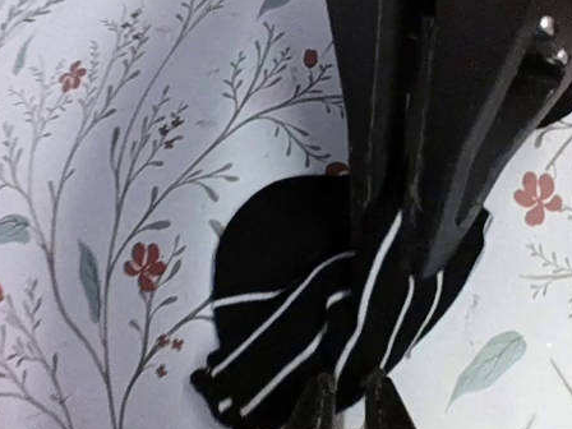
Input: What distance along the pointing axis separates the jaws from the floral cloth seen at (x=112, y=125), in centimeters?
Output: The remaining forward travel before the fingers are even with the floral cloth seen at (x=112, y=125) is 7.4 centimeters.
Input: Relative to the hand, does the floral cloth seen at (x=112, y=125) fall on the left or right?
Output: Horizontally, the floral cloth seen at (x=112, y=125) is offset from the gripper to the left.
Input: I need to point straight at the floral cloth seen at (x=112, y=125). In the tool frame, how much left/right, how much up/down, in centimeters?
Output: The alignment correction needed for the floral cloth seen at (x=112, y=125) in the end effector's frame is 8.7 centimeters left and 4.1 centimeters up.
